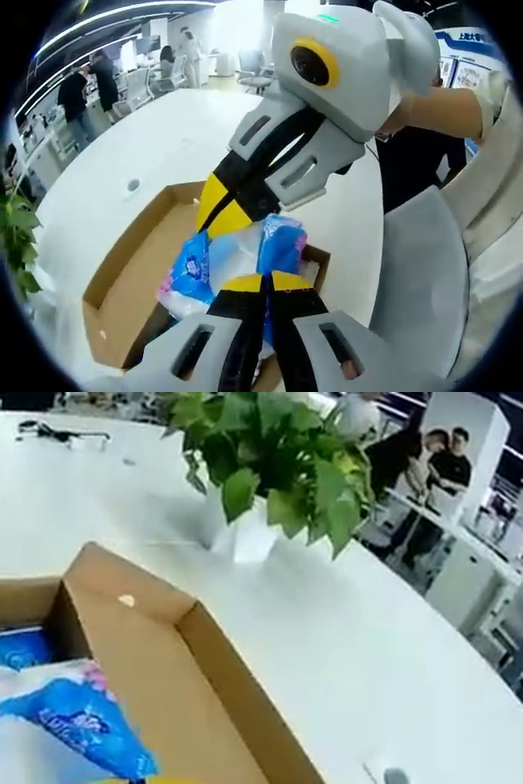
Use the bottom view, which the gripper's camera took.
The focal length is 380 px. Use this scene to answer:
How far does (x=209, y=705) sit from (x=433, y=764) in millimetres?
322

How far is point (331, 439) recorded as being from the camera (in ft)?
1.82

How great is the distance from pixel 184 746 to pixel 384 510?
11.887ft

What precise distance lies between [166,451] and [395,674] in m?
1.03

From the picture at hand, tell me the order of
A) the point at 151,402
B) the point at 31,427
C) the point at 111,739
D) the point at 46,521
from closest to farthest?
the point at 111,739 < the point at 46,521 < the point at 31,427 < the point at 151,402

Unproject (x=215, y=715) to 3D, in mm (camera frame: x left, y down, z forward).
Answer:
(37, 111, 320)

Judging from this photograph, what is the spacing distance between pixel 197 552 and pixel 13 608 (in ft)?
1.27

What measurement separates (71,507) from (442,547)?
169.28 inches

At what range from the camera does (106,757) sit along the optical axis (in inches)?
4.31

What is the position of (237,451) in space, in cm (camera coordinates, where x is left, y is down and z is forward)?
(2.7, -19.9, 53.7)

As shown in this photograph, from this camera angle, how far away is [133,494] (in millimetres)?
762

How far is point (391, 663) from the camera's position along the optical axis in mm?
593

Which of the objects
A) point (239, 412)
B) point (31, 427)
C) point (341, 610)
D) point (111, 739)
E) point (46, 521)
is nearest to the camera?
point (111, 739)

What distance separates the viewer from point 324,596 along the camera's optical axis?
0.69 m

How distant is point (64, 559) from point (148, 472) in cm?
53.6

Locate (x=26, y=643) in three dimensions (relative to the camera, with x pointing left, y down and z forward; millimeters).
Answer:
(198, 47, 279)

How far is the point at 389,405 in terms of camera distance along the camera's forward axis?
17.865ft

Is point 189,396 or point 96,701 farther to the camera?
point 189,396

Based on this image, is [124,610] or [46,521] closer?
[124,610]

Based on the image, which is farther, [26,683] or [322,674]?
[322,674]

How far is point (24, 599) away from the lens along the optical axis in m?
0.27

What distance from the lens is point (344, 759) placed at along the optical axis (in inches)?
14.86

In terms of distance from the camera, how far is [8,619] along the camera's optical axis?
0.882ft
